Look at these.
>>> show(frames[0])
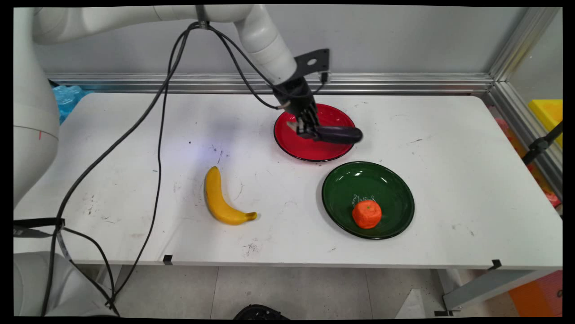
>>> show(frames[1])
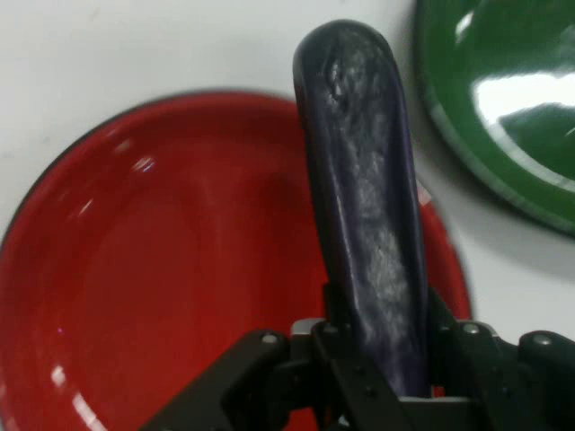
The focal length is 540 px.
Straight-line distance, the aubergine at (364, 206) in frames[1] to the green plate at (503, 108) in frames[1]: 176 millimetres.
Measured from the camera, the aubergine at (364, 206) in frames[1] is 161 millimetres away.
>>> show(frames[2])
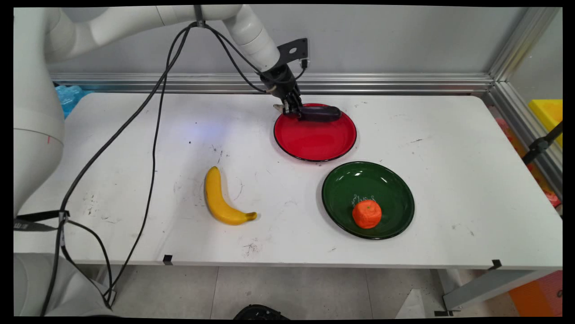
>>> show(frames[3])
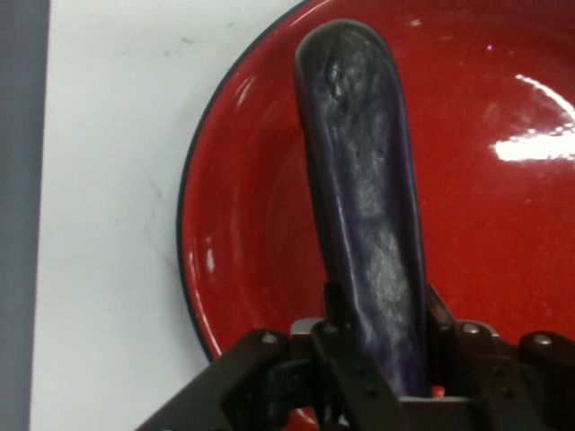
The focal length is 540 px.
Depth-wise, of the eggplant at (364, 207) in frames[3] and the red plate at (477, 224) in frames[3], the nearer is the eggplant.
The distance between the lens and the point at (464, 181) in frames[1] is 301 millimetres.
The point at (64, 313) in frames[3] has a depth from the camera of 289 millimetres.
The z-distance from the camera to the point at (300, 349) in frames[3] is 139 millimetres.
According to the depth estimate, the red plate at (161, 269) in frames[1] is 306 millimetres from the camera.
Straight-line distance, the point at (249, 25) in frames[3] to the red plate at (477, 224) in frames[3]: 161 millimetres.
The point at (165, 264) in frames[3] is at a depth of 286 millimetres.
